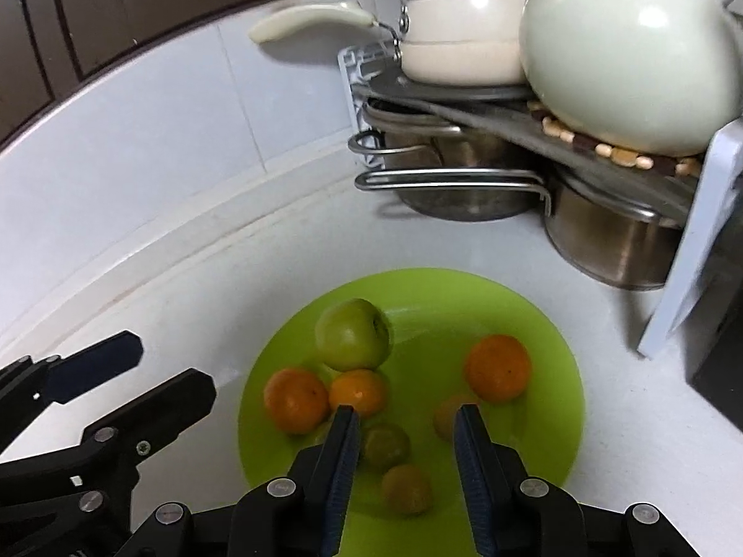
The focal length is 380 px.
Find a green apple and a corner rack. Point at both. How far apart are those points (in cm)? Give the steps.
Green apple: pixel (352, 334), depth ≈ 23.5 cm
Corner rack: pixel (524, 116), depth ≈ 24.1 cm
Difference across the image ≈ 19.5 cm
Depth difference = 24.1 − 23.5 = 0.6 cm
Distance = √(difference across the image² + depth difference²) = √(19.5² + 0.6²) = 19.5 cm
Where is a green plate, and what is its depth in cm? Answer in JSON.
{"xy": [549, 432], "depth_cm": 20.2}
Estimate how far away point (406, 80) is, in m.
0.327
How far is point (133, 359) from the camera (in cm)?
15.0
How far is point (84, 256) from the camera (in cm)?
33.7
